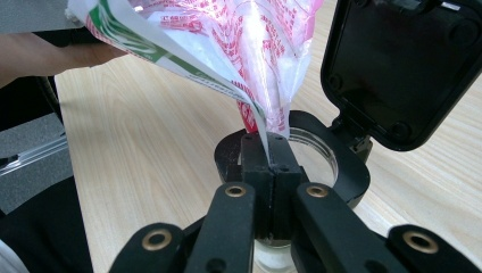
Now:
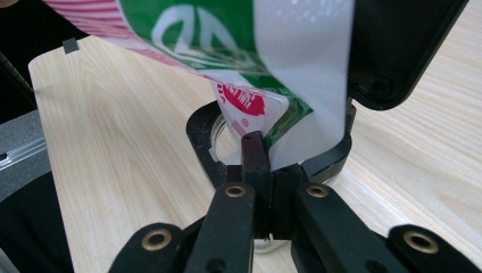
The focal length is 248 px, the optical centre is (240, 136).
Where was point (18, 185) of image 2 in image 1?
[27, 188]
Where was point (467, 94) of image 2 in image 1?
[478, 128]
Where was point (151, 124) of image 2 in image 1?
[171, 141]
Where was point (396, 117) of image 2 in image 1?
hidden
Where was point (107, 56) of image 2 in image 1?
[129, 71]
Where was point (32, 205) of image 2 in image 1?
[49, 212]
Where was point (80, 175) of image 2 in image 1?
[102, 188]
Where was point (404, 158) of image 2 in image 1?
[415, 189]
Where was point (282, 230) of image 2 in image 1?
on the gripper
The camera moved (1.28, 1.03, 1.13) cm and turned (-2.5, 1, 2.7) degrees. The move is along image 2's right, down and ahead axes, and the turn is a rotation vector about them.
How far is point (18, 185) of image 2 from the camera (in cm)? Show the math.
Match in image 1: (27, 188)
Lens distortion: small
Corrected for the turn = (27, 188) rotated by (2.5, -1, -2.7) degrees = (24, 188)
Disparity in x = 24 - 18 = 6 px, too small to triangulate
Estimated depth ≈ 105.7 cm
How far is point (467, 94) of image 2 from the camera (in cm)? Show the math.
Match in image 1: (478, 128)
Lens distortion: small
Corrected for the turn = (478, 128) rotated by (2.5, -1, -2.7) degrees = (470, 106)
Disparity in y = 106 - 94 = 12 px
Pixels from centre = 106 - 136 = -30 px
Depth = (focal length × move down - pixels from centre × move ahead) / disparity = (248 × 1.03 - (-30) × 1.13) / 12 = (255.44 - (-33.9)) / 12 = 289.34 / 12 = 24.1 cm
